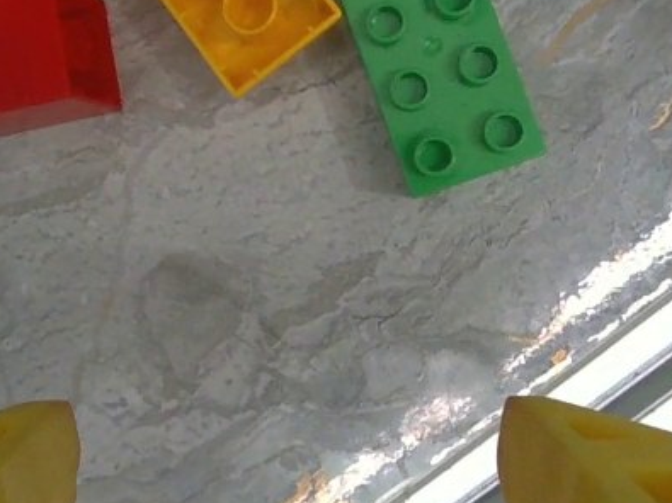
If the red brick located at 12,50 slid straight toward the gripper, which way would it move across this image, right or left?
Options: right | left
right
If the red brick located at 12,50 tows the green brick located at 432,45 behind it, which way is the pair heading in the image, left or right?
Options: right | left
left
